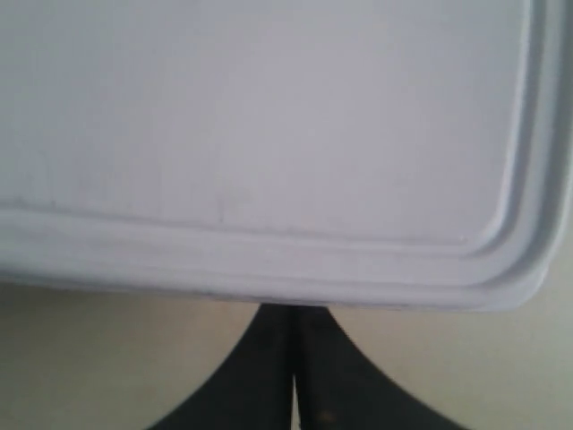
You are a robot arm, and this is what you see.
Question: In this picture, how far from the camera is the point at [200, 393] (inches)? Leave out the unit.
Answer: 2.8

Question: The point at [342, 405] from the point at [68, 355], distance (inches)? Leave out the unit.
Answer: 5.1

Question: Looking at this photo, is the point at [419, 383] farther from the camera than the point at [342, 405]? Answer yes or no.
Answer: yes

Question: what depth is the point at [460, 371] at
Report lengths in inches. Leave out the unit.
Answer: 6.6

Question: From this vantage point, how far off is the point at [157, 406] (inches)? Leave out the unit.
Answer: 6.3

